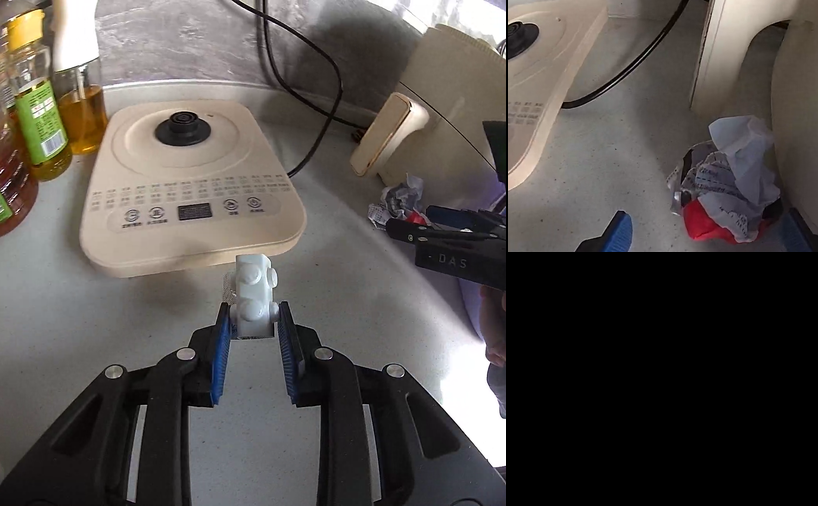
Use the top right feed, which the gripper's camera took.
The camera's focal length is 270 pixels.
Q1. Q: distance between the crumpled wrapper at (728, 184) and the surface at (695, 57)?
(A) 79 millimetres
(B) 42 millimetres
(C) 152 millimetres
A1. C

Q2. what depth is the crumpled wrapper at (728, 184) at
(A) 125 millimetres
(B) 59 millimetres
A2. A

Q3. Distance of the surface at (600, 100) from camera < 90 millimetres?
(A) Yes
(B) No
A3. B

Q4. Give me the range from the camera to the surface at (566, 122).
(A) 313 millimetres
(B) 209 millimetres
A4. B

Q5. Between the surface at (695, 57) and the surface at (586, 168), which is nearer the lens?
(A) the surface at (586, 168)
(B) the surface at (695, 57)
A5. A

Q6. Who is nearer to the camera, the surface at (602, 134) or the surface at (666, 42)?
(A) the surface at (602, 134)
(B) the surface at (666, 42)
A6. A

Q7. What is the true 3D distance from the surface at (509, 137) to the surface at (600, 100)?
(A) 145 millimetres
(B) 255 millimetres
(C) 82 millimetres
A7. C

